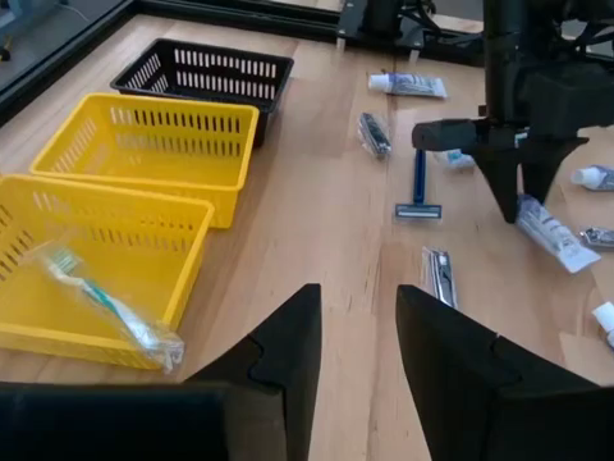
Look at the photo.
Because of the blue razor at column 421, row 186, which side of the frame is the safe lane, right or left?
left
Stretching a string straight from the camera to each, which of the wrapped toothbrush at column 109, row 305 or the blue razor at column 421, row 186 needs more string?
the blue razor
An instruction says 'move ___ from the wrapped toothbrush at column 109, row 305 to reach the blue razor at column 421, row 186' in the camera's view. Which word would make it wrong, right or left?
left
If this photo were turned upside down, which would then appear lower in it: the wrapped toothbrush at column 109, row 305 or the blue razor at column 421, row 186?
the blue razor
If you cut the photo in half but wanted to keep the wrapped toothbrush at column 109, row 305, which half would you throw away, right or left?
right
